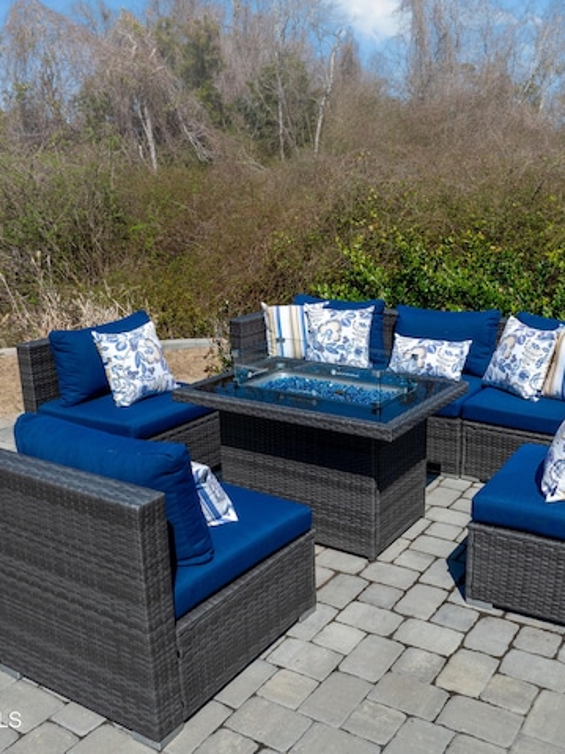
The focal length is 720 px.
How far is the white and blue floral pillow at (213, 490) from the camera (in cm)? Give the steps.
Endpoints: (195, 461), (220, 526)
Real span ≈ 25.9 cm
Span in the image = √((220 - 195)² + (526 - 461)²) = 70 px
Depth = focal length · real span / span in the image = 720 · 25.9 / 70 = 266.4 cm
